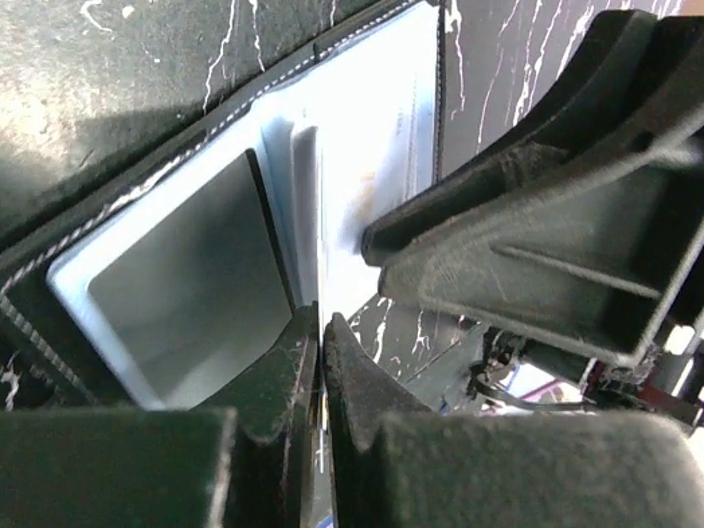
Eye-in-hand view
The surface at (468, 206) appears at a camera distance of 18.3 cm.
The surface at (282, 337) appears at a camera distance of 12.0 cm.
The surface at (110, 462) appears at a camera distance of 3.2 cm.
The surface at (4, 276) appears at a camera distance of 10.0 cm.
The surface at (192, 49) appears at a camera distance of 11.5 cm.
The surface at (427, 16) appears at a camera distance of 17.3 cm.
